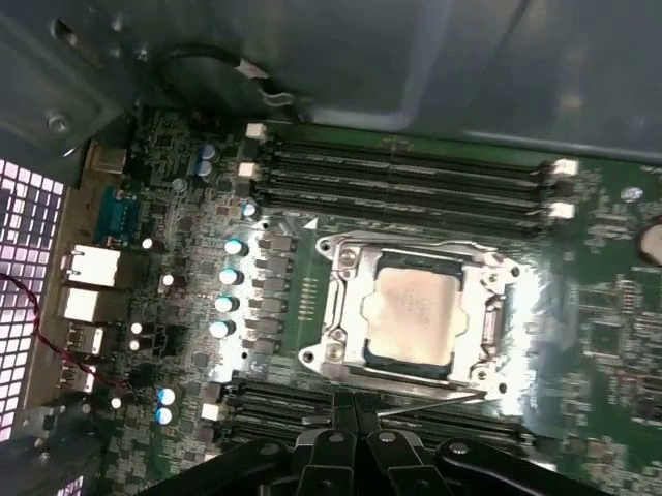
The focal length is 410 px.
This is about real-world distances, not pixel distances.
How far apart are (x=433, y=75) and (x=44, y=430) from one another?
0.229 metres

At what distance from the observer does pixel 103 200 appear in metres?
0.209

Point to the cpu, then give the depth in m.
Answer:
[413, 312], 0.198 m

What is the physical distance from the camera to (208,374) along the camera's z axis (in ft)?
0.684

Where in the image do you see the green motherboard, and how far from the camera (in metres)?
(600, 330), 0.198 metres

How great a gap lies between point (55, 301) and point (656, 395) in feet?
0.929

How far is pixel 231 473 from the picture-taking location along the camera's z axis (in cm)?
9.7

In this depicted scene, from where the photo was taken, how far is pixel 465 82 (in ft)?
0.535

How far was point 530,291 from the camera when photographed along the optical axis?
0.202 meters

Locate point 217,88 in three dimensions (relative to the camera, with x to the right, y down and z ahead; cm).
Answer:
(-5.4, -8.0, 19.7)

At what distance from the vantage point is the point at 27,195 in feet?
0.543

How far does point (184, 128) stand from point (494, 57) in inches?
6.32

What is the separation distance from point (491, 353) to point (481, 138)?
10.7 centimetres

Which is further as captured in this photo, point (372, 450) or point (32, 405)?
point (32, 405)

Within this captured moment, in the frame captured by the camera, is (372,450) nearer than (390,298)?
Yes

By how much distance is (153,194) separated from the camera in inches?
8.72

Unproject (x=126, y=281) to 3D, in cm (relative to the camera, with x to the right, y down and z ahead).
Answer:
(-9.9, 1.4, 19.9)

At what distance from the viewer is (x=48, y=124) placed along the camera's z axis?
0.153 metres

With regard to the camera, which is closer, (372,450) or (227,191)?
(372,450)
